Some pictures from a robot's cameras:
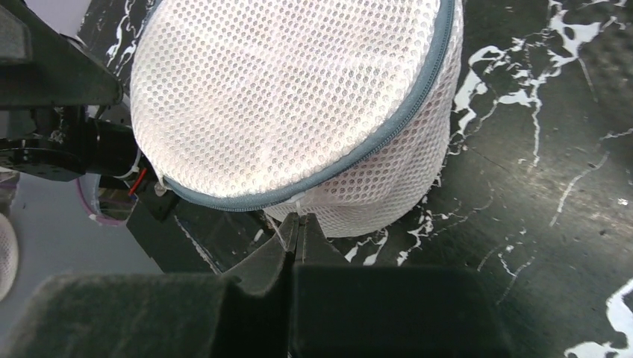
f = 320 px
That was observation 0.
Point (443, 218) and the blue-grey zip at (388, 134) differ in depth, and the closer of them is the blue-grey zip at (388, 134).
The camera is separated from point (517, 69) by 21.8 centimetres.
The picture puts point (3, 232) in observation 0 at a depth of 51.9 centimetres.
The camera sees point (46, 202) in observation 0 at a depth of 50.3 centimetres.
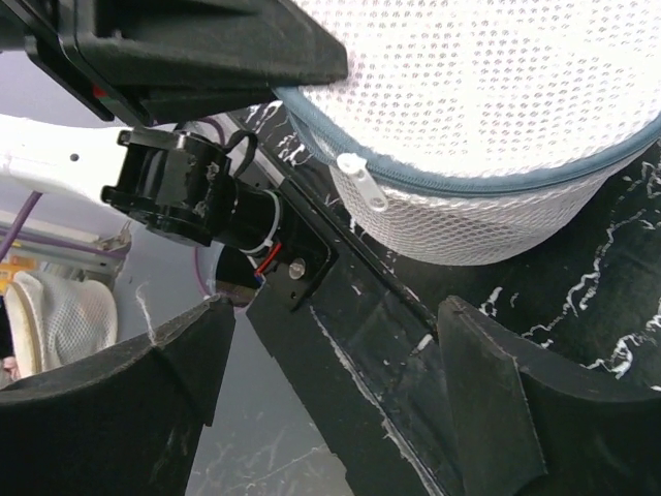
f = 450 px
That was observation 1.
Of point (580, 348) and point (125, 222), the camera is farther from point (125, 222).
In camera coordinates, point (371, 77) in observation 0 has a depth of 12.9 centimetres.
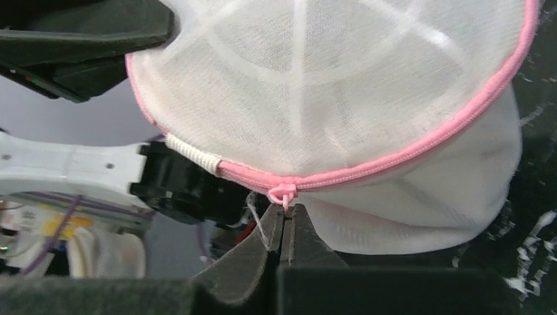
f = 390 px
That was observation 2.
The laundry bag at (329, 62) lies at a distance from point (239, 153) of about 4.5 centimetres.
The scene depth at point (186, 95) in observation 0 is 15.8 centimetres.
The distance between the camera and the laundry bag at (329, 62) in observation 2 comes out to 13.2 centimetres.
